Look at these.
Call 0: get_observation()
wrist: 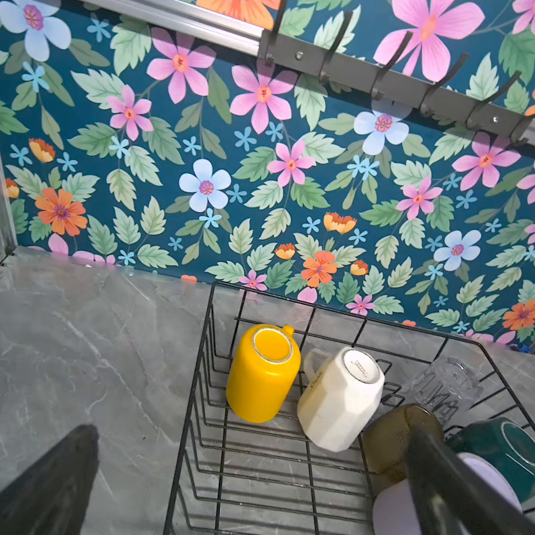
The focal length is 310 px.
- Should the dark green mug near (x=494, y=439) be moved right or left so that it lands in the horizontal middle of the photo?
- Left.
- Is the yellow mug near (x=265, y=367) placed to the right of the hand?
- Yes.
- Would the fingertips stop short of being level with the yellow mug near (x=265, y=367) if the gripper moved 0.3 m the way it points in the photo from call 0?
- No.
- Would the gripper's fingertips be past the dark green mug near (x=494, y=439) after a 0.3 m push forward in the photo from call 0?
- Yes.
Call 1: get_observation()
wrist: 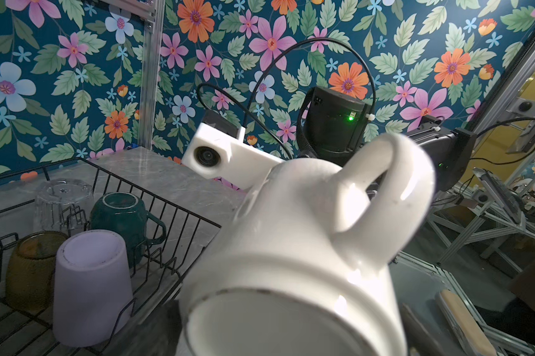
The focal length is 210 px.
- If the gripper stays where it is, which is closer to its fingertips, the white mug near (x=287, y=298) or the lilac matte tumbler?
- The white mug.
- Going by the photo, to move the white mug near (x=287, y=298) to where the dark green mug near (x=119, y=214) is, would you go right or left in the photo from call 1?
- Left.
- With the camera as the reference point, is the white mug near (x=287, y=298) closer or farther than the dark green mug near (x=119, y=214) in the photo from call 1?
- Closer.
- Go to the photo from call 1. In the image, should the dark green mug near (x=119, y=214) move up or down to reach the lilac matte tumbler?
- Down.
